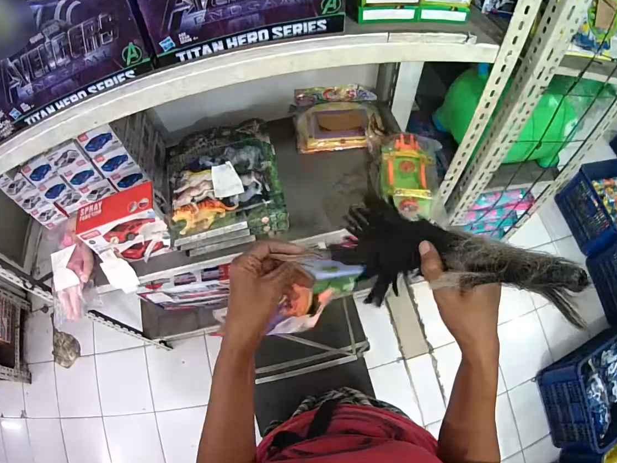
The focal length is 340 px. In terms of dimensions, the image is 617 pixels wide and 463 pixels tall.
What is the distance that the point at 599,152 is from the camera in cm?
162.2

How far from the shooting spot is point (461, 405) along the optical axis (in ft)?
0.92

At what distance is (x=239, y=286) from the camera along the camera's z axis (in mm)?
327

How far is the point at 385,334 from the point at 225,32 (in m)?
1.23

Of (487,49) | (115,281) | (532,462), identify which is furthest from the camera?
(532,462)

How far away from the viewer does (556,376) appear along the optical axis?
1.09 meters

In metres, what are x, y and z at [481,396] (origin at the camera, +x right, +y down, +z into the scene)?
(0.161, 0.152, 0.260)

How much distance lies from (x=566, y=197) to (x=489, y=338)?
1.94 m

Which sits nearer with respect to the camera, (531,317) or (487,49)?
(487,49)

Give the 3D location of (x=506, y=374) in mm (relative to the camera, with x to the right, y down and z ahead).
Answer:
(917, 656, 1274)

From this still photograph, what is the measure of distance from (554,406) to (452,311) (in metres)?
1.47

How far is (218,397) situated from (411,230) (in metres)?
0.26

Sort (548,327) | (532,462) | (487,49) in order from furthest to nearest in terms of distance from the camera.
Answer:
(548,327)
(532,462)
(487,49)

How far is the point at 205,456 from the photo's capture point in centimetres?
30.7

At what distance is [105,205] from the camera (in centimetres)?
58.8

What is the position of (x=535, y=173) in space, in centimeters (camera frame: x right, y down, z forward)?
(70.9, -19.6, 88.0)

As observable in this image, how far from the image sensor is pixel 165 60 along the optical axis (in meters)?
0.30

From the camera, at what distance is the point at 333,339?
101.7cm

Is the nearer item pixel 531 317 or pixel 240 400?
pixel 240 400

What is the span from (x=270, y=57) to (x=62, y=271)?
27.43 inches

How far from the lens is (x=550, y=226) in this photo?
1599 millimetres

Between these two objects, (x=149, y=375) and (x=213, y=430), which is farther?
(x=149, y=375)

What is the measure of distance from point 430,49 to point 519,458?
5.211 feet
